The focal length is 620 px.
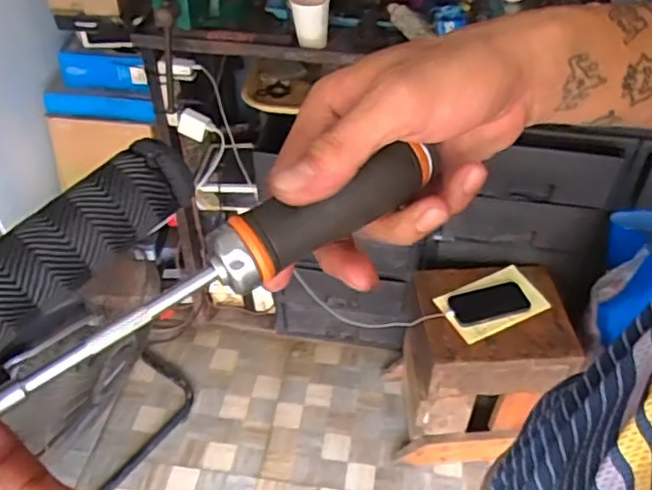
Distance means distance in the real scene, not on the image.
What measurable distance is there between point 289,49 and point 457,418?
0.881m

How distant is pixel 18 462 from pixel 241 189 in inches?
48.60

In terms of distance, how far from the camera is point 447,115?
25.6cm

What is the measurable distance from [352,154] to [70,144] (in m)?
1.420

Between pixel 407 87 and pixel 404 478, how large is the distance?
1.375 metres

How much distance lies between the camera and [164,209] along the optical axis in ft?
0.834

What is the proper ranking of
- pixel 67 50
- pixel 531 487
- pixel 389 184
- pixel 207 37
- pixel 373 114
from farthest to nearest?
pixel 67 50 → pixel 207 37 → pixel 531 487 → pixel 389 184 → pixel 373 114

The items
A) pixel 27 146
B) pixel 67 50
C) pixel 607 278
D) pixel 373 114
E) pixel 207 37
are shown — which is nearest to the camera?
pixel 373 114

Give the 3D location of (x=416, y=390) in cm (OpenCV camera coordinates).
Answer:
(20.1, 32.0, 138.0)

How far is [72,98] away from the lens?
1.408 meters

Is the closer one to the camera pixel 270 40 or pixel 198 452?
pixel 270 40

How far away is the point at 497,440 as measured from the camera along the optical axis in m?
1.442

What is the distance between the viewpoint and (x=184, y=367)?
5.547 feet

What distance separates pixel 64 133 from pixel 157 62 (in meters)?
0.452

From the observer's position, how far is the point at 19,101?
4.736 ft

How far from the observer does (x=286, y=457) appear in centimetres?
151.0

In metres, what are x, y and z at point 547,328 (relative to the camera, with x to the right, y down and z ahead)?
(0.460, 0.173, 1.276)

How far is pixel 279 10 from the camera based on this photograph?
1.178 metres

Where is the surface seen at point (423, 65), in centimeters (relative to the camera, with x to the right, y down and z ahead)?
(4.1, -7.4, 25.3)

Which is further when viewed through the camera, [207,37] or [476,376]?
[476,376]

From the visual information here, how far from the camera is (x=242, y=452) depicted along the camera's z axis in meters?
1.524

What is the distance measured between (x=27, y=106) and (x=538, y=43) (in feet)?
4.751

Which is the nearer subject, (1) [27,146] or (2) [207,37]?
(2) [207,37]
